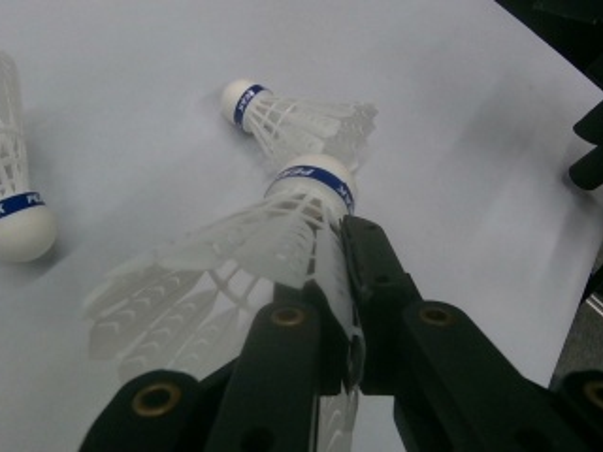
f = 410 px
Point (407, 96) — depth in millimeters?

About 297 millimetres.

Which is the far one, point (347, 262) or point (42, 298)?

Point (42, 298) is the farther one.

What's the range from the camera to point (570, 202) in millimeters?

Roughly 311 millimetres from the viewpoint.

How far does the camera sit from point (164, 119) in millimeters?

The depth is 217 millimetres.

